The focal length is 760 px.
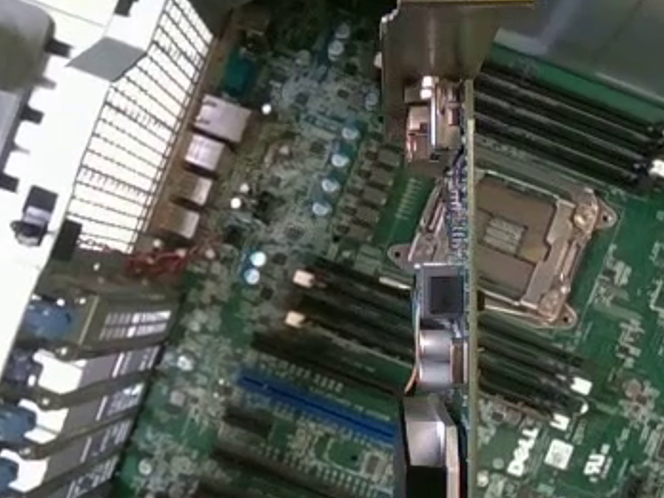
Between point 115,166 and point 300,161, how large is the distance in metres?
0.11

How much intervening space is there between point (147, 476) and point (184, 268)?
0.362ft

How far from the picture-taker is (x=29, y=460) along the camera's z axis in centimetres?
28.7

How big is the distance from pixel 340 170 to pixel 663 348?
18.9 cm

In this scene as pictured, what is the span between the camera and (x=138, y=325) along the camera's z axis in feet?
1.12

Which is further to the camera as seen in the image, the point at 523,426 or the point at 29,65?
the point at 29,65

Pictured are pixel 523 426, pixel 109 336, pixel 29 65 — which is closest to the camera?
pixel 109 336

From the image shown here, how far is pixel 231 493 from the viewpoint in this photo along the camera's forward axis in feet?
1.26

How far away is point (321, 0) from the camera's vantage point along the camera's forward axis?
1.314 feet

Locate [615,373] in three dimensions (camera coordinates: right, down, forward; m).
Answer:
(0.146, 0.064, 0.375)

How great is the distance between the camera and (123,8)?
0.886 ft

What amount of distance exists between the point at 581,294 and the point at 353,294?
4.59 inches

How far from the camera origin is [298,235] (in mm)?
392

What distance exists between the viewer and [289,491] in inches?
15.12

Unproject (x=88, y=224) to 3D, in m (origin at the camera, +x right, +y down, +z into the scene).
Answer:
(-0.094, -0.009, 0.300)

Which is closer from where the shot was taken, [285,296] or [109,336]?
[109,336]

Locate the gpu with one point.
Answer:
(443,319)

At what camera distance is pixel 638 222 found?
1.241 ft
